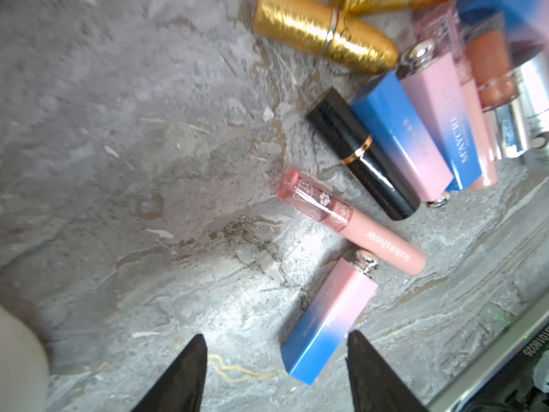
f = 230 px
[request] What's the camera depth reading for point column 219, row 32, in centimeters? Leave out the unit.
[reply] 11.0
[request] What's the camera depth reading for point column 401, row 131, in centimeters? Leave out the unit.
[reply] 12.0
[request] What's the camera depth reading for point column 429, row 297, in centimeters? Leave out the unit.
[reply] 17.0
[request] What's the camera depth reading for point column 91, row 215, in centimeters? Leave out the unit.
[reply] 11.0
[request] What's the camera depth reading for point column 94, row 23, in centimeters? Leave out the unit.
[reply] 9.8
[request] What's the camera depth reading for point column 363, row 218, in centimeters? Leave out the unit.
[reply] 12.8
